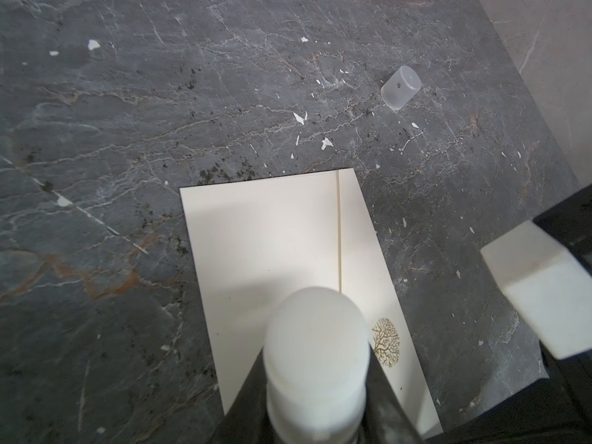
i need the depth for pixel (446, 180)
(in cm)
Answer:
22.0cm
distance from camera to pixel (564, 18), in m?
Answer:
0.388m
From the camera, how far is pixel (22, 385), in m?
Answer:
0.091m
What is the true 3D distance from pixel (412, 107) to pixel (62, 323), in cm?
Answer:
27.7cm
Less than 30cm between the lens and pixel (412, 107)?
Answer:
yes
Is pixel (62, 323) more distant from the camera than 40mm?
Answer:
yes
